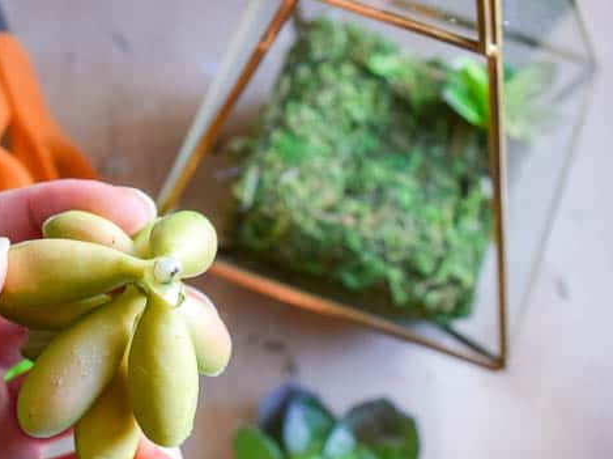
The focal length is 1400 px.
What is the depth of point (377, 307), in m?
0.455
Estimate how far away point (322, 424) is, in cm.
44.7
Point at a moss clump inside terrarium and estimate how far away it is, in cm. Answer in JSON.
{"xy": [366, 178], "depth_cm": 44.2}
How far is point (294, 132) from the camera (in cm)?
44.1
